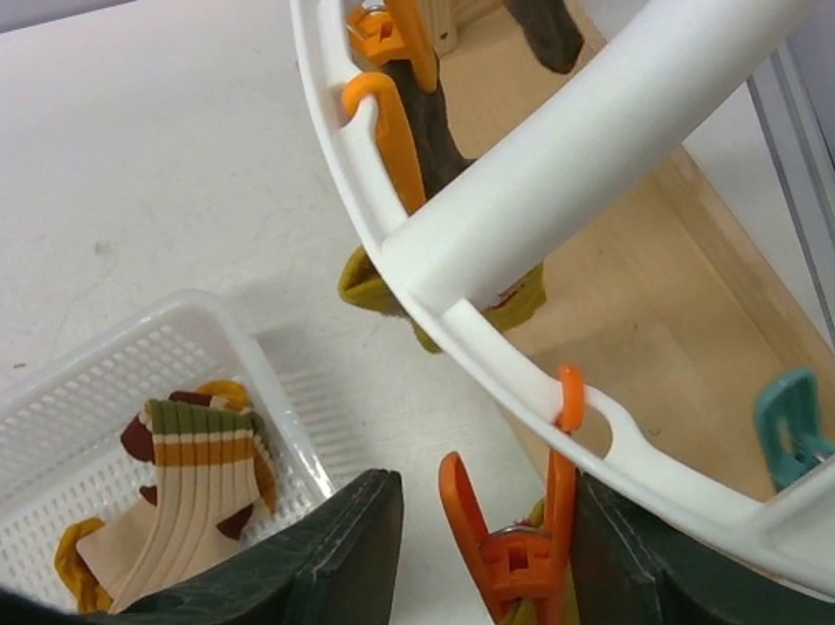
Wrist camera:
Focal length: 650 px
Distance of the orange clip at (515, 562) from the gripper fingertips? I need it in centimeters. Around 2.1 centimeters, I'd say.
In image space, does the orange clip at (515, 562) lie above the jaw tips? No.
